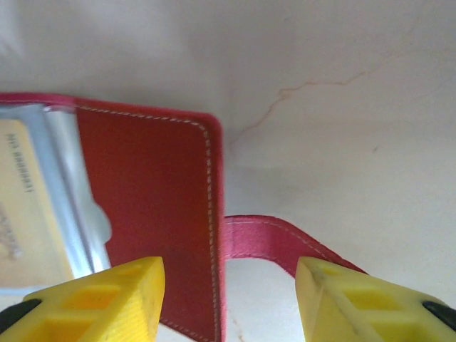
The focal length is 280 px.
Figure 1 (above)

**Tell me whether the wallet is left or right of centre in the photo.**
left

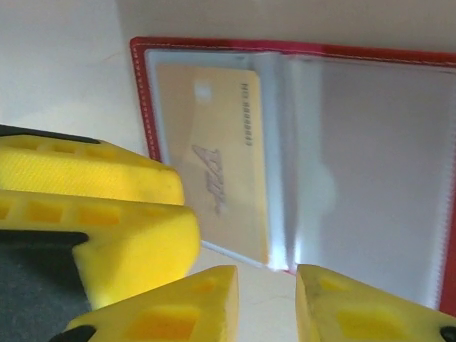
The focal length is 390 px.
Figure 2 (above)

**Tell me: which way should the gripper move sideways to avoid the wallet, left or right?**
left

